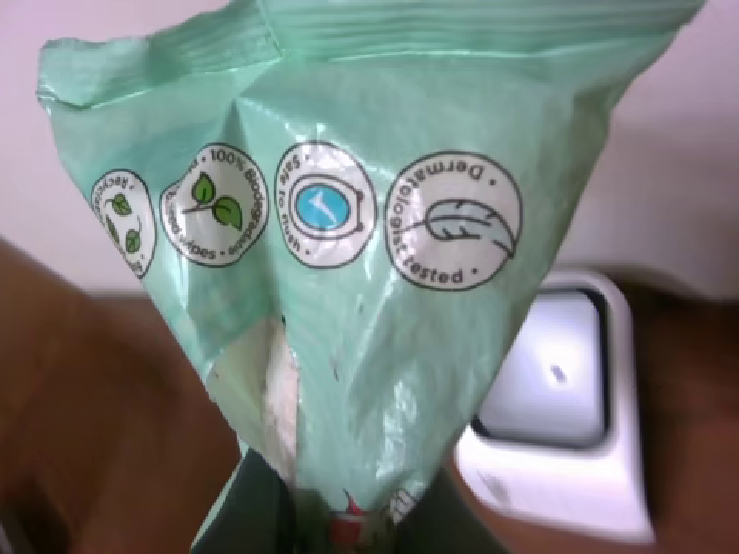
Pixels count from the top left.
(1) If I'm looking through this camera, how far away is the point at <679, 162>?
Solution: 0.238 m.
(2) What's the camera-distance offset of the point at <17, 390> beyond the point at <25, 151>?
Solution: 0.181 m.
(3) What's the camera depth reading for the mint-green packet at <344, 231>?
Solution: 0.066 m.
(4) Tell me the distance from the viewpoint to the point at <103, 453>.
Solution: 0.537 m.
(5) What distance separates the point at <390, 457> from the point at <103, 453>?
Solution: 0.589 m.
(6) Figure out the depth difference between the point at <625, 310> and the closer point at <390, 457>
Solution: 0.200 m.
